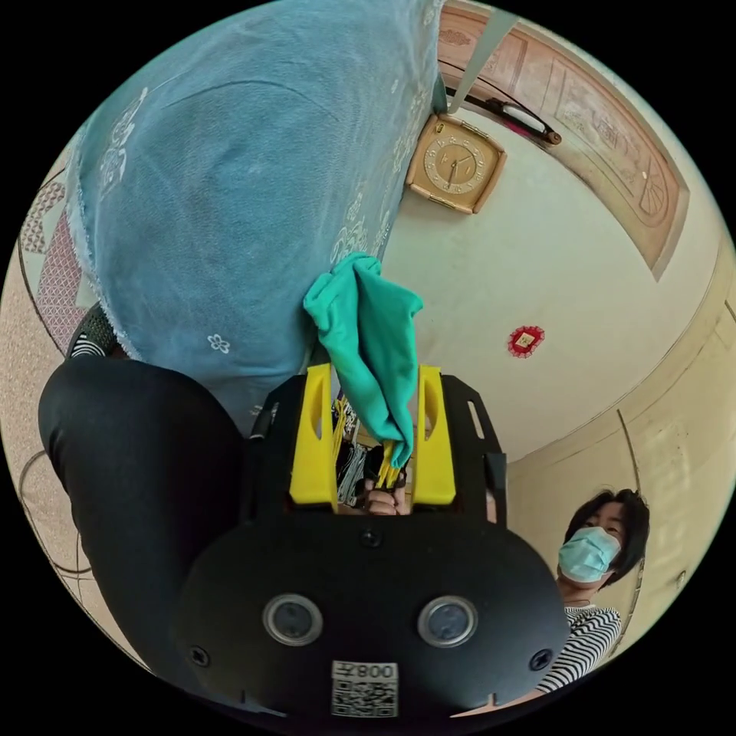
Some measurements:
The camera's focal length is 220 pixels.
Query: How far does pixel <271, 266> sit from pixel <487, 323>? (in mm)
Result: 1419mm.
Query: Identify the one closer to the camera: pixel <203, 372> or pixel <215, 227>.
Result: Pixel <215, 227>.
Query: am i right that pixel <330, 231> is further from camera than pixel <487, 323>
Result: Nope.
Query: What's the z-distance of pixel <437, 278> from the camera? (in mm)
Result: 1110mm.
